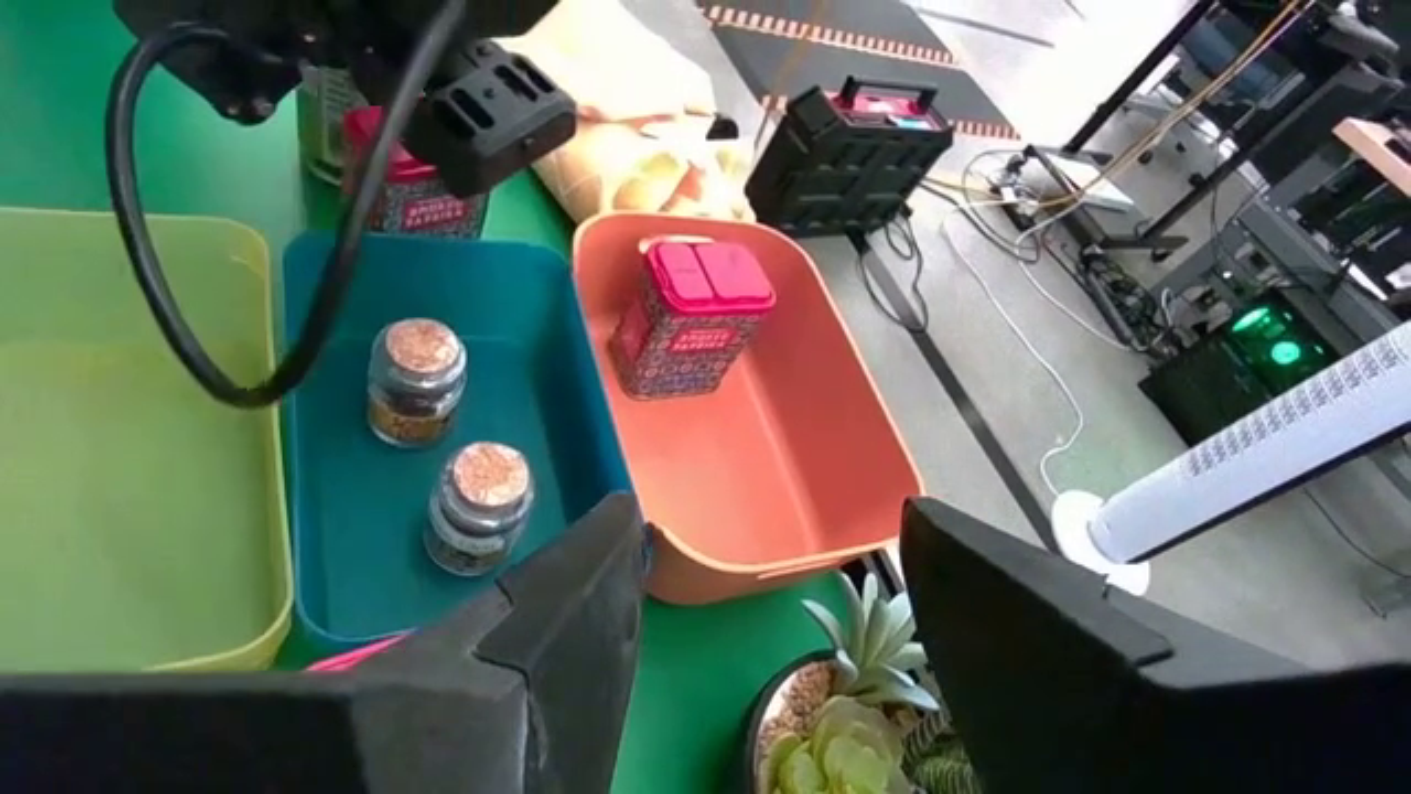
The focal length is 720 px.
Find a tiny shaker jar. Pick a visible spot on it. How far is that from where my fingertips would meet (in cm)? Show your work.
Where the fingertips would meet: at (787, 523), depth ≈ 10.9 cm
Tiny shaker jar: at (419, 351), depth ≈ 30.2 cm
Ahead = object depth - fingertip depth = 30.2 - 10.9 = 19.3 cm
Right of the fingertips ≈ -13.7 cm
Down from the fingertips ≈ -3.9 cm
Straight-line distance = √(ahead² + right² + down²) = √(19.3² + (-13.7)² + (-3.9)²) = 24.0 cm
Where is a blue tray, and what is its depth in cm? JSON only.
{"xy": [492, 287], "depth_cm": 36.7}
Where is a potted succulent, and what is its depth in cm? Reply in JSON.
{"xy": [841, 706], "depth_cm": 26.6}
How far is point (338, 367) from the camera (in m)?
0.348
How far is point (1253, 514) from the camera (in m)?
2.310
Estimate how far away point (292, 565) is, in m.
0.231
